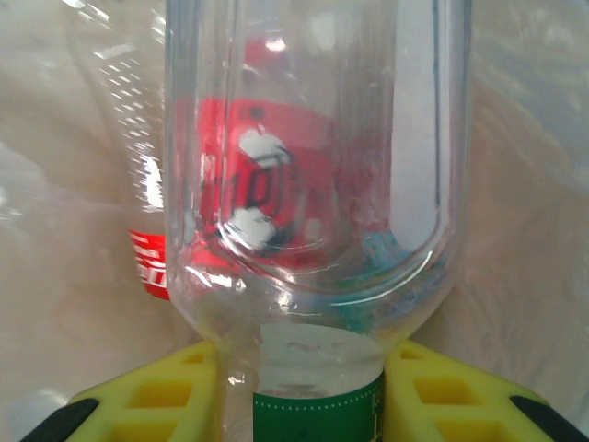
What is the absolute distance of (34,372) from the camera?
0.589 ft

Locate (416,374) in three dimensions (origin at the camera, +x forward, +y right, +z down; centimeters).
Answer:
(7.0, 2.4, 2.9)

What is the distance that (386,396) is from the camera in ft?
0.206

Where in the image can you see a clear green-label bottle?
(313, 184)

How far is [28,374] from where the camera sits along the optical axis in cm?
17.8

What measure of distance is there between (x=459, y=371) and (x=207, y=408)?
4.8 centimetres

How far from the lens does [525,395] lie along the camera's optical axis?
0.063 meters

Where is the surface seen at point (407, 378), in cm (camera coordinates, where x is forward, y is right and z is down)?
(6.9, 2.2, 3.0)

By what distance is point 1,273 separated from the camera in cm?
17.3

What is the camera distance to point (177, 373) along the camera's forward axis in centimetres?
7.2

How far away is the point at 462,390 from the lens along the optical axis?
66mm

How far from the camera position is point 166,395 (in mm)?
70
